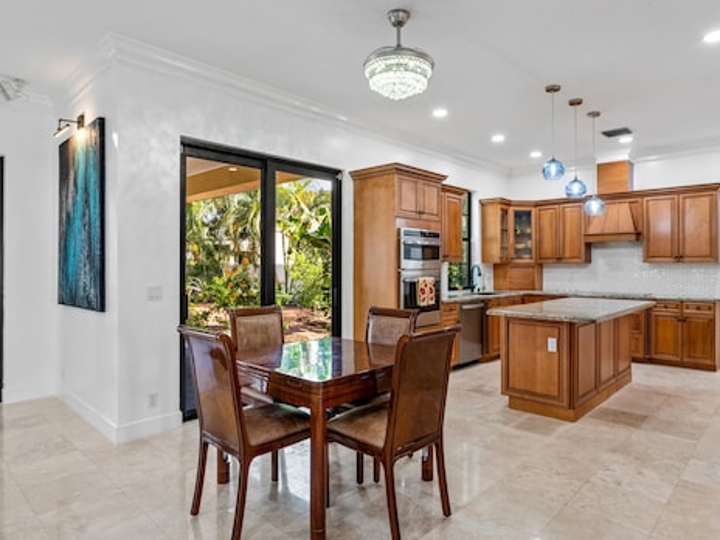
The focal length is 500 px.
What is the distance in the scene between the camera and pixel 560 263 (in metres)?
7.54

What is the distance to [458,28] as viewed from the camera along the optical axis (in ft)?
11.0

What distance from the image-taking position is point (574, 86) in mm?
4407

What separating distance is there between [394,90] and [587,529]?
8.45 ft

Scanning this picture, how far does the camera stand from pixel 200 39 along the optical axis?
11.7ft

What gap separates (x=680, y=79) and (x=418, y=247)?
9.30ft

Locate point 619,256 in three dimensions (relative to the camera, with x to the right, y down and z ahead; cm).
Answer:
(378, -19, 712)

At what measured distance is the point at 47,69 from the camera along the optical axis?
13.3 feet

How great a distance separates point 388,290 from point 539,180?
13.6ft

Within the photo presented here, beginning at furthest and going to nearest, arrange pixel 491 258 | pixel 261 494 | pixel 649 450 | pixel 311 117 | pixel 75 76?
1. pixel 491 258
2. pixel 311 117
3. pixel 75 76
4. pixel 649 450
5. pixel 261 494

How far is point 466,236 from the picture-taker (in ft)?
24.4

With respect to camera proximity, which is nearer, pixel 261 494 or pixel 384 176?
pixel 261 494

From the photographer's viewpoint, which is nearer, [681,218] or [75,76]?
[75,76]

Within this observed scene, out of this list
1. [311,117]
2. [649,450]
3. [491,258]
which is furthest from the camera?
[491,258]

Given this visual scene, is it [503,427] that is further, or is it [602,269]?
[602,269]

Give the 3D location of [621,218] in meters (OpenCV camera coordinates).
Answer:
(3.61, -0.72, 6.75)

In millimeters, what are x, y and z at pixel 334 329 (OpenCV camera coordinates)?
(-268, 633, 5276)

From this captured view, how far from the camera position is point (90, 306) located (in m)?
3.96

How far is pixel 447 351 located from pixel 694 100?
417 centimetres

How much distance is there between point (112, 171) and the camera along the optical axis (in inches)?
147

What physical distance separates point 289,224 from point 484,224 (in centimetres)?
378

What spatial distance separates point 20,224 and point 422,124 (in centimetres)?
423

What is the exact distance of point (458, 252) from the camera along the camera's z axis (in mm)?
6613
